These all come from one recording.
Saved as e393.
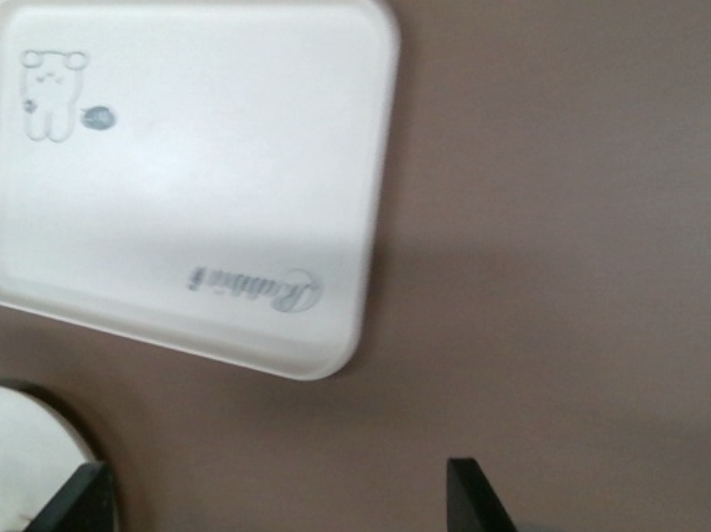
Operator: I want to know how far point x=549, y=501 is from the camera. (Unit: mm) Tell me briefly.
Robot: The distance between the lens and point x=549, y=501 is 305 millimeters.
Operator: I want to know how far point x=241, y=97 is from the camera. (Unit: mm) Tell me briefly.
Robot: The range from the camera to point x=241, y=97 is 336 millimeters.
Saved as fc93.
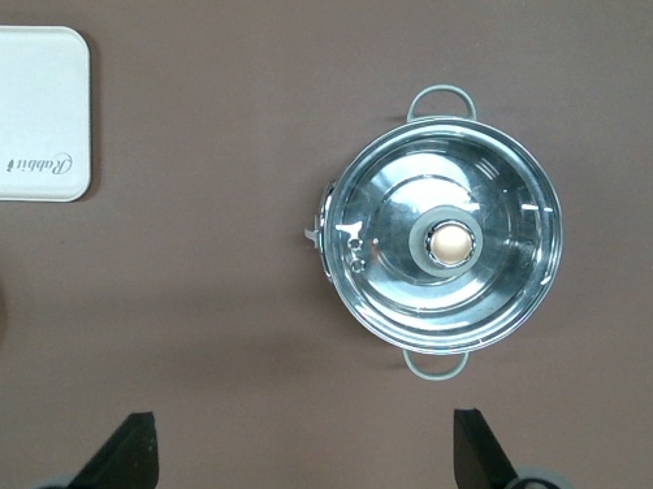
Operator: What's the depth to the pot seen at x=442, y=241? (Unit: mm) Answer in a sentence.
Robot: Looking through the camera, the pot seen at x=442, y=241 is about 456 millimeters away.
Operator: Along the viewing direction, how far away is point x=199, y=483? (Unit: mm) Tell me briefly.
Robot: The camera sees point x=199, y=483 at a depth of 690 millimeters.
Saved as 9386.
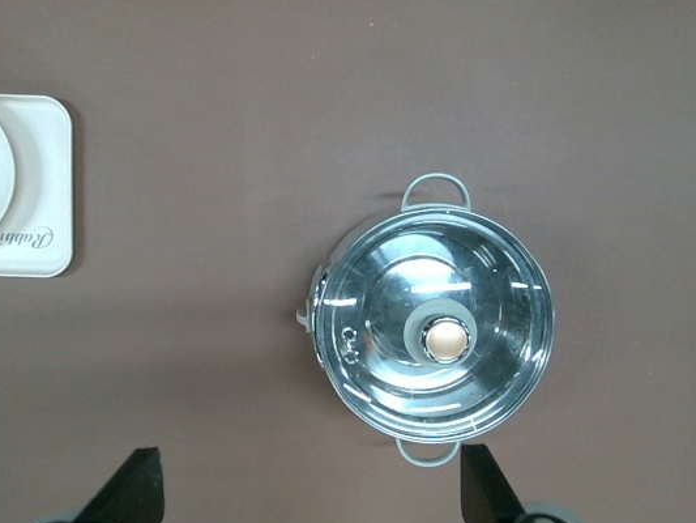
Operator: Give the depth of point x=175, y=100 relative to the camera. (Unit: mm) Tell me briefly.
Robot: Point x=175, y=100 lies at roughly 619 millimeters from the camera.
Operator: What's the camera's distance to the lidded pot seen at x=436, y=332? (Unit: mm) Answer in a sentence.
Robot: The distance from the camera to the lidded pot seen at x=436, y=332 is 458 millimeters.
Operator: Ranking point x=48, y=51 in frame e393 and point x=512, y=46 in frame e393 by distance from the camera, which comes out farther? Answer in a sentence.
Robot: Checking point x=48, y=51 in frame e393 against point x=512, y=46 in frame e393, the farther from the camera turns out to be point x=48, y=51 in frame e393.
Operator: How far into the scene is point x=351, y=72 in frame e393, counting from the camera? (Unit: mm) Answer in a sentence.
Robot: Looking through the camera, point x=351, y=72 in frame e393 is about 316 millimeters away.
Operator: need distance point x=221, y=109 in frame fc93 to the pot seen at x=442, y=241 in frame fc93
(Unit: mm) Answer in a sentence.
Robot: The distance separating point x=221, y=109 in frame fc93 and the pot seen at x=442, y=241 in frame fc93 is roughly 345 millimeters.
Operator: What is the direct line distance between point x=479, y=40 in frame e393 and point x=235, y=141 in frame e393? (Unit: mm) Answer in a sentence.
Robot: The Euclidean distance from point x=479, y=40 in frame e393 to point x=235, y=141 in frame e393 measures 150 millimeters.
